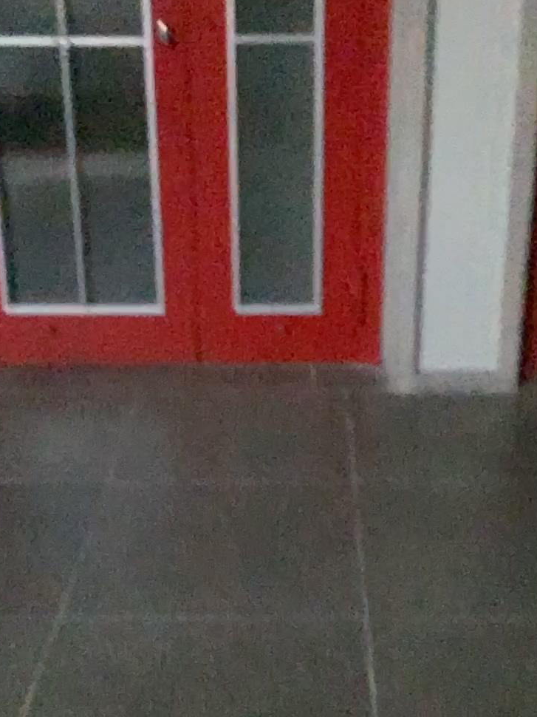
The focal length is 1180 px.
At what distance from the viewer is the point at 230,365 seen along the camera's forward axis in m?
4.04

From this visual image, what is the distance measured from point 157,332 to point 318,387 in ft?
2.03

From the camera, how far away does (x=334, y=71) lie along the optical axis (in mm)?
3716

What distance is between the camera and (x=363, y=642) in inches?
95.9

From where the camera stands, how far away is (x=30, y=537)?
2.88 m

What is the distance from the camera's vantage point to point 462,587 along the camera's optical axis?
8.66 ft

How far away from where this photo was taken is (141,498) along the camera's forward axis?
308 centimetres

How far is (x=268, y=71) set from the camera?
3789 millimetres

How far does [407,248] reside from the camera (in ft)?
12.1

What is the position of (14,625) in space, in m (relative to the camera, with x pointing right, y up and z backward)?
(-0.54, -0.57, -2.51)

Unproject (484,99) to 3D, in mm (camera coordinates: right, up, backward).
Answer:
(647, 773, -3552)

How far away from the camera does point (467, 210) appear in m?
3.67

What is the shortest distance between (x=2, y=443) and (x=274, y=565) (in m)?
1.06

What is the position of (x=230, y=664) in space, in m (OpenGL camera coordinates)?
(-0.08, -0.62, -2.37)
